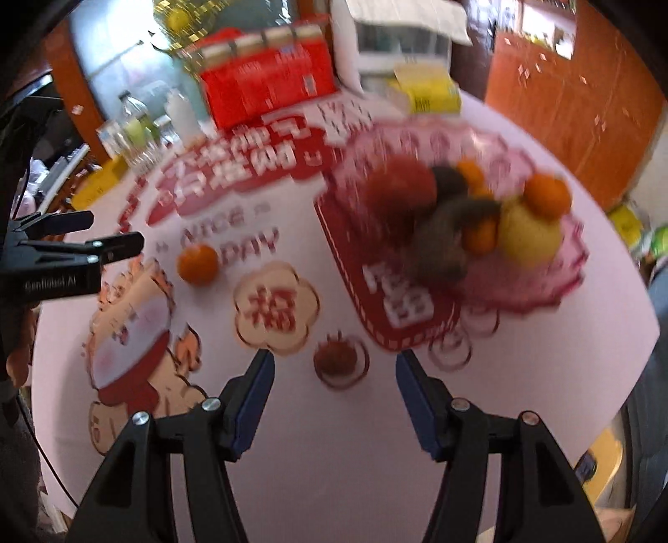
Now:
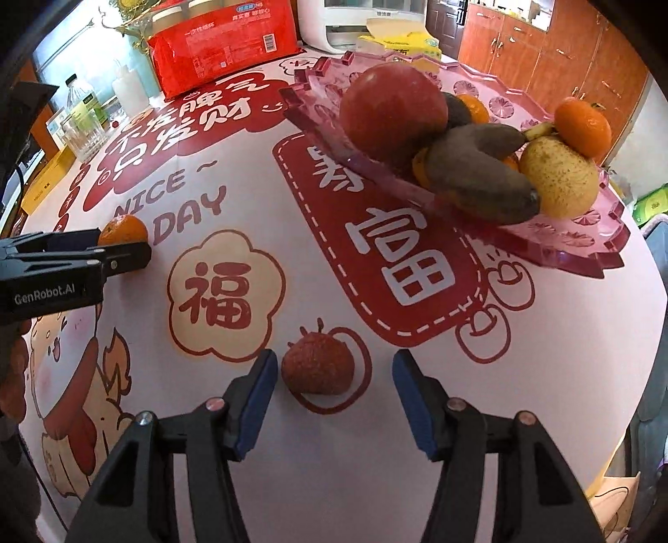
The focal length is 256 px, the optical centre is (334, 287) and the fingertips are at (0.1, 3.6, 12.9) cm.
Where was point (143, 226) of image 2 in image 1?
[215, 253]
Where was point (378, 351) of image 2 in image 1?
[374, 355]
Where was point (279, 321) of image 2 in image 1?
[313, 329]
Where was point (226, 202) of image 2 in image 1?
[278, 241]
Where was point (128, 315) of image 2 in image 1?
[200, 316]
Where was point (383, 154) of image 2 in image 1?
[387, 224]
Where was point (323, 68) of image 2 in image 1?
[354, 142]
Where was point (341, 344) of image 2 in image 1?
[351, 346]
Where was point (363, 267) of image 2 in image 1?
[371, 298]
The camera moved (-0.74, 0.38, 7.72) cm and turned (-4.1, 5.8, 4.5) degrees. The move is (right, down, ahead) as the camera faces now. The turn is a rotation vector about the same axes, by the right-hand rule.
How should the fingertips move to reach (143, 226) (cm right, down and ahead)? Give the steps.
In image 1: (215, 253)
Lens distortion: too large to triangulate
Depth ≈ 14.7 cm
Right of the camera ≈ -14.2 cm
Down from the camera ≈ -4.6 cm
Offset = (right, down, depth) − fingertips = (-14.2, -4.6, 14.7) − (0.1, 3.6, 12.9) = (-14.3, -8.2, 1.8) cm
Between the fingers? no
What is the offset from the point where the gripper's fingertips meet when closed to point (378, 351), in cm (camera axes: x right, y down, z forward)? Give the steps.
In image 1: (374, 355)
Lens distortion: small
Without the rotation = (374, 355) rotated by (4.1, -5.8, -4.5) degrees = (352, 333)
Parallax in x = 352 − 378 = -26 px
Pixels from centre = 352 − 334 = 18 px
Depth = (focal length × move right − pixels from centre × move ahead) ÷ parallax = (256 × (-0.74) − 18 × 7.72) ÷ (-26) = (-189.44 − 138.96) ÷ (-26) = -328.4 ÷ (-26) = 12.6 cm
Right of the camera ≈ 2.2 cm
Down from the camera ≈ 3.3 cm
Offset = (right, down, depth) − fingertips = (2.2, 3.3, 12.6) − (0.1, 3.6, 12.9) = (2.1, -0.3, -0.3) cm
Between the fingers? maybe
